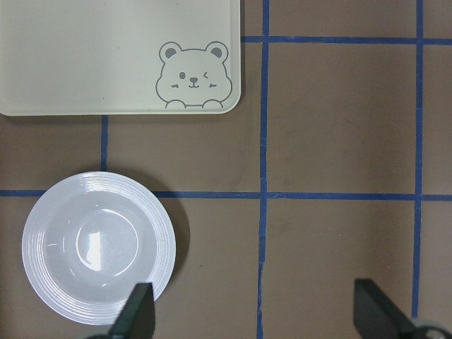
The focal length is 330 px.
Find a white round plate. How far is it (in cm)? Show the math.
Position in the image: (97, 238)
Edges: (30, 282), (164, 210)
Apparent size = sqrt((164 - 30)**2 + (282 - 210)**2) = 152 px
True size ~ 22.3 cm
Distance from the camera = focal length * true size / apparent size = 330 * 22.3 / 152 = 48.4 cm
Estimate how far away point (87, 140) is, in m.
0.50
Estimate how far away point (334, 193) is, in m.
0.51
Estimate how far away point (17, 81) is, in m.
0.50
